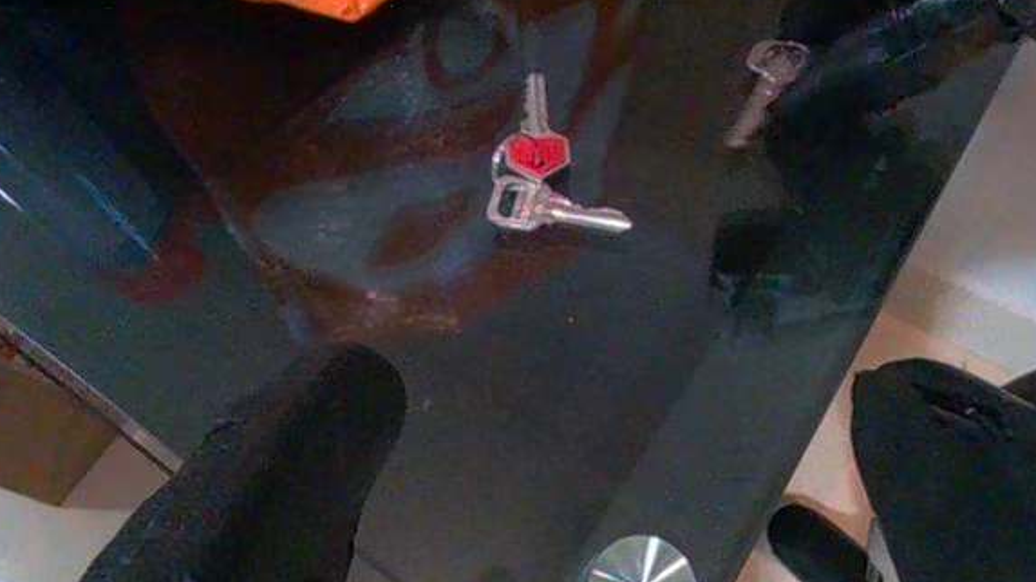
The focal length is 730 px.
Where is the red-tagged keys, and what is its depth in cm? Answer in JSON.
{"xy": [541, 183], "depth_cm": 24.3}
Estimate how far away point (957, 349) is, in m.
0.82
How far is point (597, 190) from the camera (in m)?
0.24
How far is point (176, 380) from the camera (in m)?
0.22
